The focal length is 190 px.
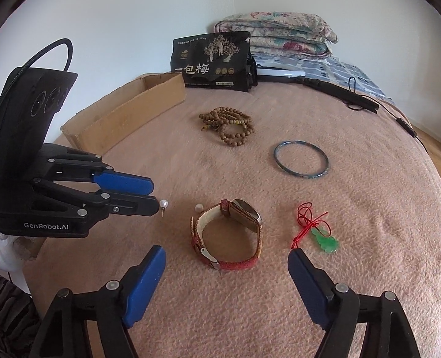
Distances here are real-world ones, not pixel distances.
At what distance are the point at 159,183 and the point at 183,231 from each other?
74 millimetres

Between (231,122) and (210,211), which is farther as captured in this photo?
(231,122)

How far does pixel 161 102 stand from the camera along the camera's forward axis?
0.342m

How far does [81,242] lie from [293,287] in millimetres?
219

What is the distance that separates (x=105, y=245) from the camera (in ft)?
0.522

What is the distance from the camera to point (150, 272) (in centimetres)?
8.2

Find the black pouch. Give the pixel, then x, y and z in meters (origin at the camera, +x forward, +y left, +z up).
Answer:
[211,62], at (0.410, 0.022, 0.295)

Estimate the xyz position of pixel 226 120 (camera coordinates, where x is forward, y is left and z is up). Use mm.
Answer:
(259, -9, 83)

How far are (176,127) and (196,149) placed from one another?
84 mm

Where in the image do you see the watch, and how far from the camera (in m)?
(228, 233), 0.159 m

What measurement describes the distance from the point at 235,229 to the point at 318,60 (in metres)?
1.183

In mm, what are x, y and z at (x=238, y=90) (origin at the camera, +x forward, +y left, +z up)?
(415, -42, 214)

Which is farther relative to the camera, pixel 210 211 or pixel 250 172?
pixel 250 172

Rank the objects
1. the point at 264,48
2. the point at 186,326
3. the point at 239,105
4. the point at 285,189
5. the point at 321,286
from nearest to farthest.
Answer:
the point at 321,286 → the point at 186,326 → the point at 285,189 → the point at 239,105 → the point at 264,48

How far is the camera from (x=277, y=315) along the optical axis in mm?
104

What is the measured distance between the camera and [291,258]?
10.1 centimetres

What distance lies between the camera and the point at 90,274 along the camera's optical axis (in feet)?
0.446

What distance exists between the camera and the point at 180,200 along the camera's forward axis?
0.191 metres

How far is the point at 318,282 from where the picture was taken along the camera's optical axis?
6.9cm
